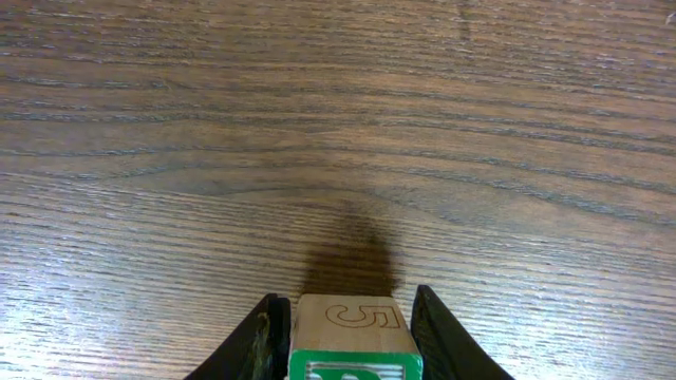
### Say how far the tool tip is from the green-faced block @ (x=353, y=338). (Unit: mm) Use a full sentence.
The green-faced block @ (x=353, y=338) sits 16 mm from the gripper's fingertips.

